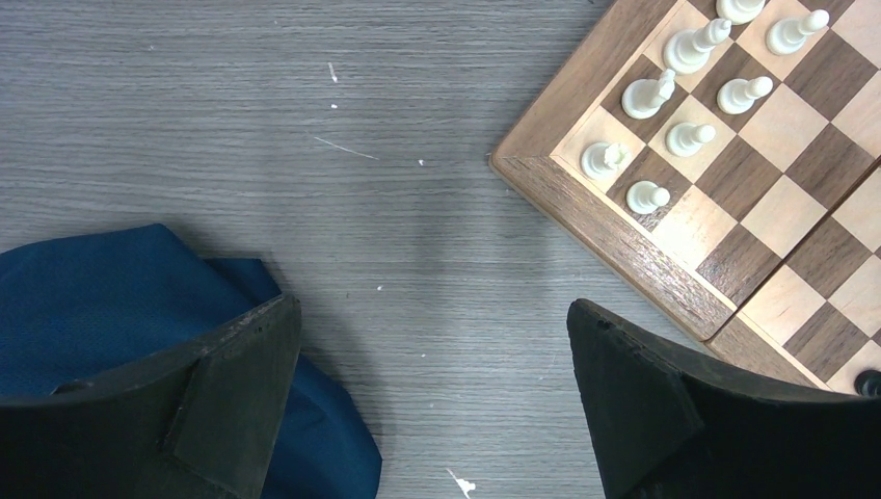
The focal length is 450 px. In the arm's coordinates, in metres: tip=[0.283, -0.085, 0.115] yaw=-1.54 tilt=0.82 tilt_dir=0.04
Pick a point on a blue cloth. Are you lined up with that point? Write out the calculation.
Blue cloth: at (111, 295)
Going straight down, the gripper lands at: (439, 275)
Gap right in the picture ≈ -0.148 m
Gap up in the picture ≈ -0.003 m
Picture right, in the arm's axes = (cos(yaw), sin(yaw)) = (cos(-1.54), sin(-1.54)) = (0.031, -1.000)
Picture up, in the arm's axes = (-sin(yaw), cos(yaw)) = (1.000, 0.031)
Move = gap right × picture right + gap up × picture up = -0.148 × (0.031, -1.000) + (-0.003) × (1.000, 0.031) = (-0.008, 0.148) m
New position = tip + move = (0.283, -0.085) + (-0.008, 0.148) = (0.275, 0.063) m
Length of the move = √((-0.008)² + 0.148²) = 0.148 m
Lined up (within 0.02 m)? 0.148 ≥ 0.02, so no
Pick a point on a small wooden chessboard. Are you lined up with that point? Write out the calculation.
Small wooden chessboard: at (750, 259)
Going straight down, the gripper lands at: (439, 275)
Gap right in the picture ≈ 0.153 m
Gap up in the picture ≈ 0.010 m
Picture right, in the arm's axes = (cos(yaw), sin(yaw)) = (cos(-1.54), sin(-1.54)) = (0.031, -1.000)
Picture up, in the arm's axes = (-sin(yaw), cos(yaw)) = (1.000, 0.031)
Move = gap right × picture right + gap up × picture up = 0.153 × (0.031, -1.000) + 0.010 × (1.000, 0.031) = (0.015, -0.153) m
New position = tip + move = (0.283, -0.085) + (0.015, -0.153) = (0.298, -0.238) m
Length of the move = √(0.015² + (-0.153)²) = 0.154 m
Lined up (within 0.02 m)? 0.154 ≥ 0.02, so no
